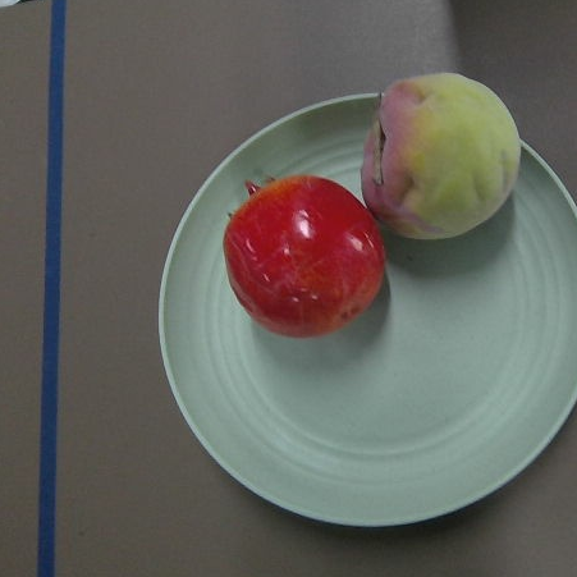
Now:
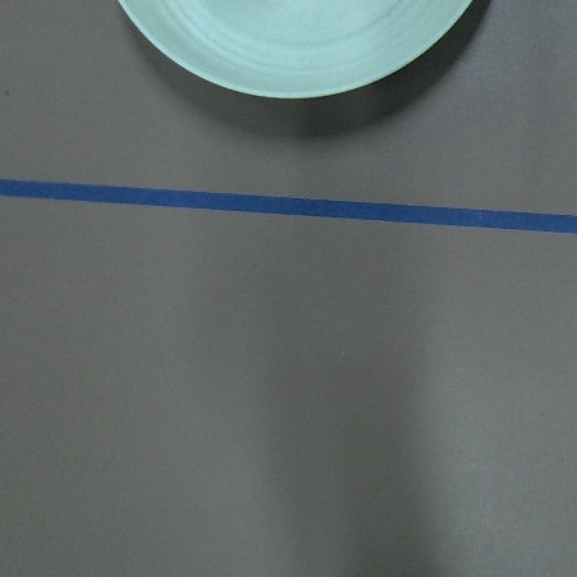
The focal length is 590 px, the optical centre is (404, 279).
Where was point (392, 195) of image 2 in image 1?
out of view
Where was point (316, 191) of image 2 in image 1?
out of view
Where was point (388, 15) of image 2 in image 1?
[485, 392]
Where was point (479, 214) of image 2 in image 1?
out of view
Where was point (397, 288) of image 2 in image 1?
out of view
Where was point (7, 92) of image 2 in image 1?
[77, 532]
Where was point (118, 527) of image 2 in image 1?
out of view
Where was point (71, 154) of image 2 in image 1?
out of view
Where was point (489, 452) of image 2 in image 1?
out of view
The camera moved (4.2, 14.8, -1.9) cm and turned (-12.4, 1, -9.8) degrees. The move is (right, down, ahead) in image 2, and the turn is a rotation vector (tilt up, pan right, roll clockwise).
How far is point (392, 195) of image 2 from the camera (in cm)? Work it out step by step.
Match in image 1: out of view, so can't triangulate
Depth ≈ 34.8 cm
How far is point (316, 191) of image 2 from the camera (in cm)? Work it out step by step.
Match in image 1: out of view, so can't triangulate
Depth ≈ 35.0 cm
